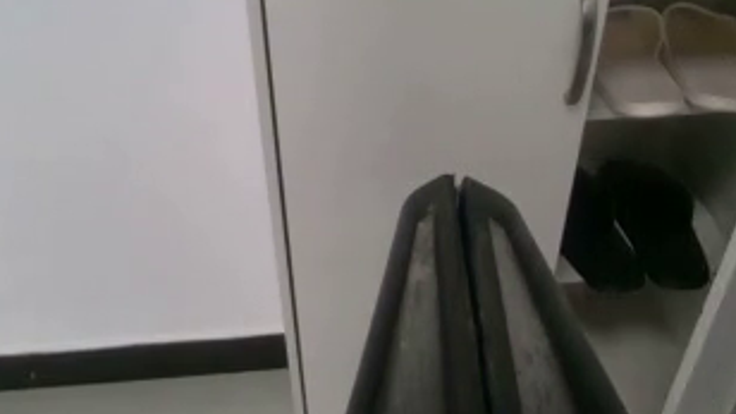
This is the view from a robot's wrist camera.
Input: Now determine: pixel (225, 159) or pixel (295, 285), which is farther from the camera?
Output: Looks like pixel (225, 159).
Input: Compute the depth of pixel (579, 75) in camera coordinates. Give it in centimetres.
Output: Depth: 53cm.
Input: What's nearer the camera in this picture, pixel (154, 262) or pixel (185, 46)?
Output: Closer: pixel (185, 46)
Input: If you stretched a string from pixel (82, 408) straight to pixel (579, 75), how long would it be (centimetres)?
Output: Straight line: 80cm.
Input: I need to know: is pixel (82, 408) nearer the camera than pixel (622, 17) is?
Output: No.
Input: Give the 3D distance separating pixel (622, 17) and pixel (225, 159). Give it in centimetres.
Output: Best guess: 43cm.
